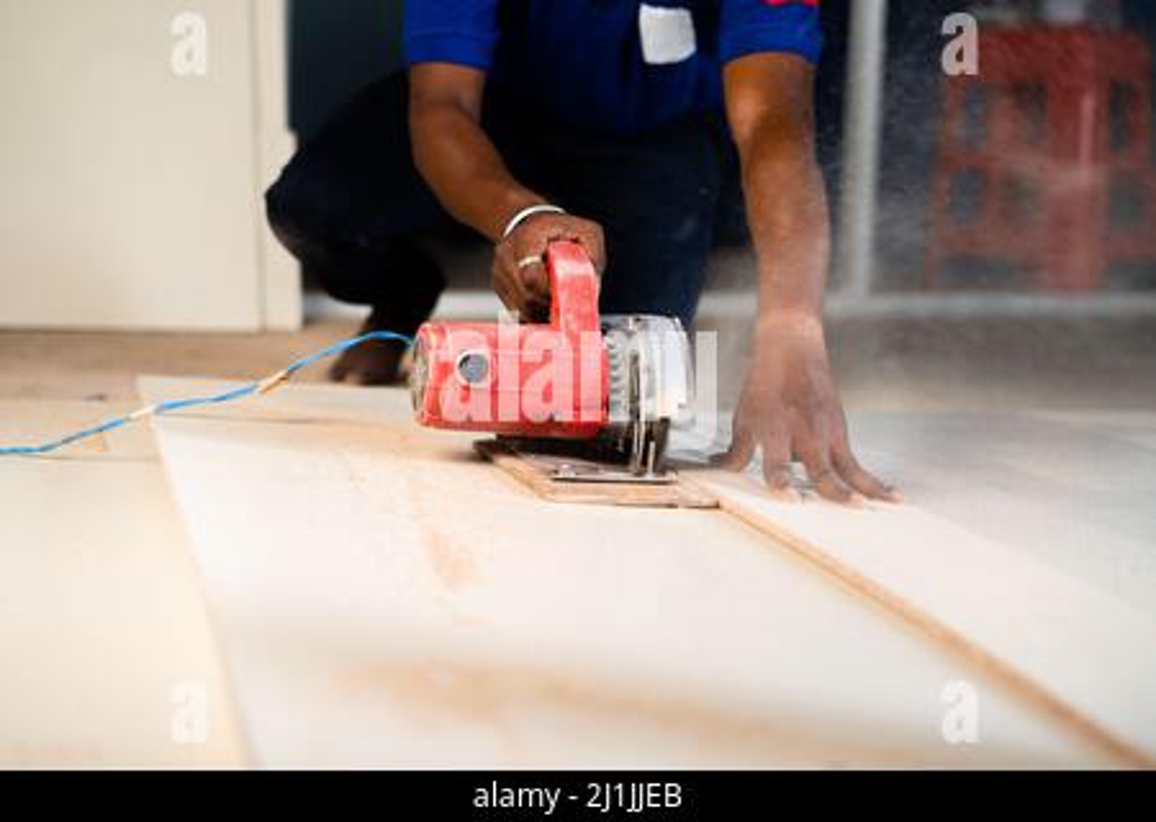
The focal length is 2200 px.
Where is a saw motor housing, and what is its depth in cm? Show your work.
Pixel: (561, 373)
Edges: (414, 363), (692, 381)
Apparent size = √((692 − 414)² + (381 − 363)²) = 279 px
Physical size ≈ 22.0 cm
Distance = focal length × physical size ÷ apparent size = 2200 × 22.0 ÷ 279 = 173.5 cm
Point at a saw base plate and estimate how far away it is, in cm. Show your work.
Pixel: (589, 479)
Edges: (476, 450), (718, 504)
Apparent size = √((718 − 476)² + (504 − 450)²) = 248 px
Physical size ≈ 20.0 cm
Distance = focal length × physical size ÷ apparent size = 2200 × 20.0 ÷ 248 = 177.4 cm
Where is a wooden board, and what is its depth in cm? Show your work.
Pixel: (535, 612)
Edges: (188, 527), (1113, 759)
Apparent size = √((1113 − 188)² + (759 − 527)²) = 954 px
Physical size ≈ 62.2 cm
Distance = focal length × physical size ÷ apparent size = 2200 × 62.2 ÷ 954 = 143.4 cm
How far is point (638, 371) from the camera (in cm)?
172.9
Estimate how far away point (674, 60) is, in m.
2.376
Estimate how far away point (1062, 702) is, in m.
1.321
